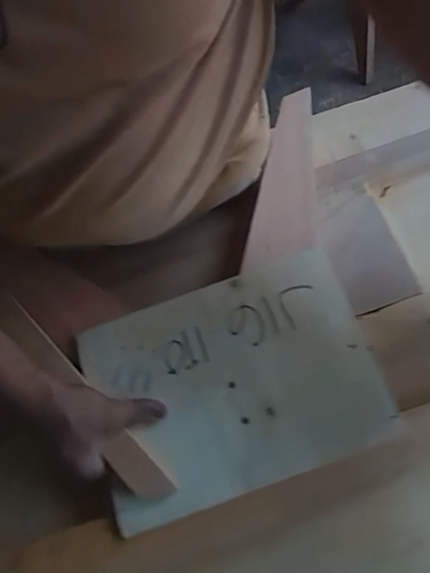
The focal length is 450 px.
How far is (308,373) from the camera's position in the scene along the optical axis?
0.447m

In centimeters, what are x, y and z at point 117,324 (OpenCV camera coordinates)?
(-10.6, 4.1, 48.2)

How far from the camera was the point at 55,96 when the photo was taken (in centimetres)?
22.0

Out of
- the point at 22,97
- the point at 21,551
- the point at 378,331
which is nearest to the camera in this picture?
the point at 22,97

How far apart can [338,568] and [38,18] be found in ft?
1.465

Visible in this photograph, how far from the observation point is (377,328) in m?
0.495

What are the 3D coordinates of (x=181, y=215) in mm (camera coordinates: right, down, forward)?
(-30, -64, 401)

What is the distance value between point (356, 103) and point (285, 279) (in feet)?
0.947

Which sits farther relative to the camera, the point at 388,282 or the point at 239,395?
the point at 388,282

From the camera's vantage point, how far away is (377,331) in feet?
1.623

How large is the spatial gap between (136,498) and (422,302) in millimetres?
362

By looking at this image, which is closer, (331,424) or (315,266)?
(331,424)

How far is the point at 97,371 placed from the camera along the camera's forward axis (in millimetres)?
465

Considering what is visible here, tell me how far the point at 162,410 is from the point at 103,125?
0.289 m

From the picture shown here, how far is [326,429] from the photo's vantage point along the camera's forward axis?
0.424 m

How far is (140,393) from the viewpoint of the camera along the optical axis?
0.453 meters

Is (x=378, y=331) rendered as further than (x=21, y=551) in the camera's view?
Yes

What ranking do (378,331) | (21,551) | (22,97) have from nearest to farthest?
1. (22,97)
2. (21,551)
3. (378,331)

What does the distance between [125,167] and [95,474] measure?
29.4 centimetres

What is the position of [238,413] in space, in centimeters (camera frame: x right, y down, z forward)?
(2.3, 12.4, 43.8)

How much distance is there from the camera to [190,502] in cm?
41.3

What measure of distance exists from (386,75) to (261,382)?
148.5cm

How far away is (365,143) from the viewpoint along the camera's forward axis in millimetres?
599
